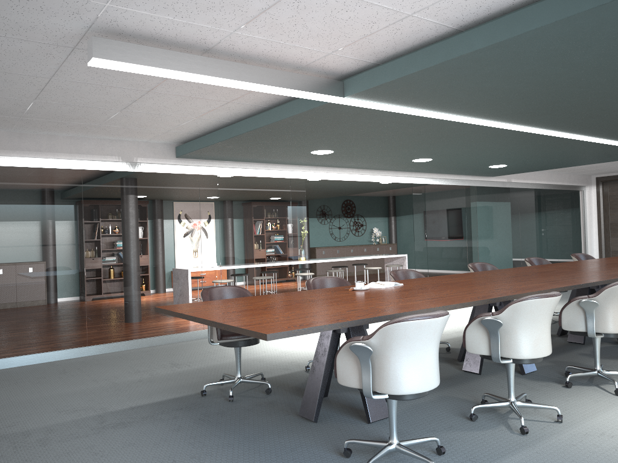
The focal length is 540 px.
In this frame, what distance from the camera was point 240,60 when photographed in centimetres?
321

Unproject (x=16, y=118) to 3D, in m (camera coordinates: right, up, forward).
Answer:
(-2.44, 0.94, 4.46)

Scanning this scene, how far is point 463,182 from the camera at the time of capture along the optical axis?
8.92 meters

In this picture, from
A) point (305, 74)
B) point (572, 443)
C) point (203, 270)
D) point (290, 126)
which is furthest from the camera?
point (203, 270)

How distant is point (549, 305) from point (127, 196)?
4.30m

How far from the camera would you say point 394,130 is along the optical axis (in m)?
4.73

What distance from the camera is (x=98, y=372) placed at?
4675mm

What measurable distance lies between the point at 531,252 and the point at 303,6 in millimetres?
8789

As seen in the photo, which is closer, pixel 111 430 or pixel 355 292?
pixel 111 430

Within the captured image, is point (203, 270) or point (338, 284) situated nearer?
point (338, 284)

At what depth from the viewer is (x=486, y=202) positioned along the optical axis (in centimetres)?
930

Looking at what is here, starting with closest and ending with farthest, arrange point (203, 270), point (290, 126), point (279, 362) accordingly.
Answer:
point (290, 126), point (279, 362), point (203, 270)

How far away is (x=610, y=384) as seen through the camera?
377 cm

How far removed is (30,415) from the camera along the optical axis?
3.55 metres

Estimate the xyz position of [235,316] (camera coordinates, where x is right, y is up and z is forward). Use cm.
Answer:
(-40, -46, 289)

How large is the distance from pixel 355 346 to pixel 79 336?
387 centimetres

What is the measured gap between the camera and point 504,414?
10.7 feet

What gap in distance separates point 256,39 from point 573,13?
1531mm

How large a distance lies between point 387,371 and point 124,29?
2.09 m

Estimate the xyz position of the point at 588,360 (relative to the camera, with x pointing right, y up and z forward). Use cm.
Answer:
(234, -108, 449)

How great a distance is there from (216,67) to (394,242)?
13.2m

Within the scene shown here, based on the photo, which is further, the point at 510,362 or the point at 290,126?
the point at 290,126

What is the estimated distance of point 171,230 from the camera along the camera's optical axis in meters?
5.94
